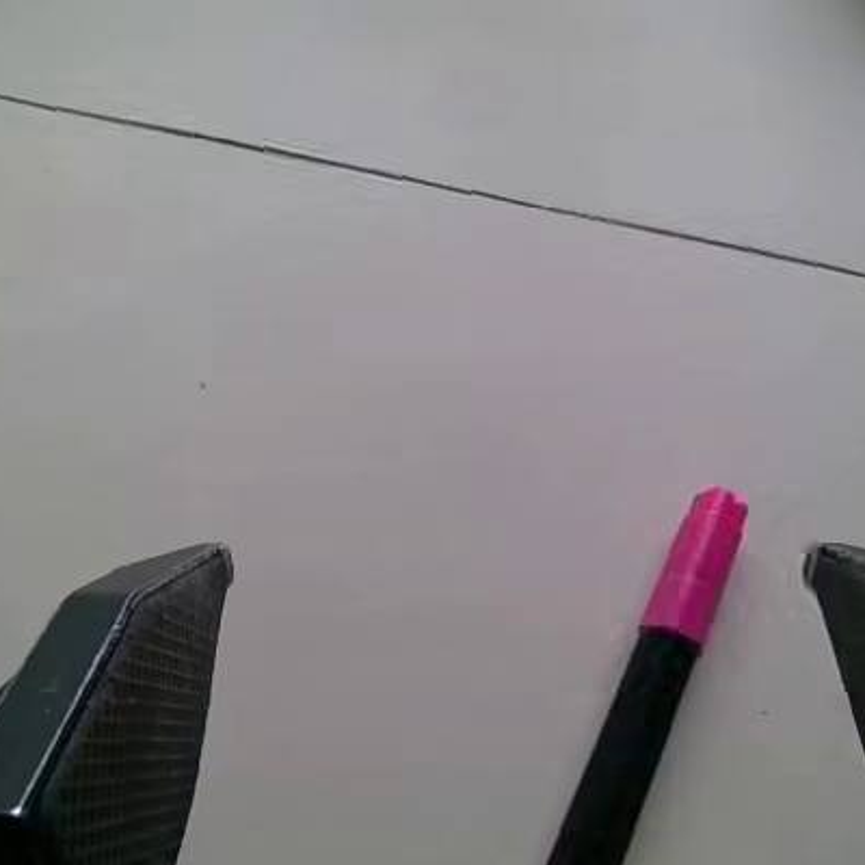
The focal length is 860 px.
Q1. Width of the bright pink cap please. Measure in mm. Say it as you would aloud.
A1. Twelve millimetres

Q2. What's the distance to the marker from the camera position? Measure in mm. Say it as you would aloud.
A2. One hundred forty-five millimetres

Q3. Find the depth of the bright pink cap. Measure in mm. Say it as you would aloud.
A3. One hundred sixty-six millimetres

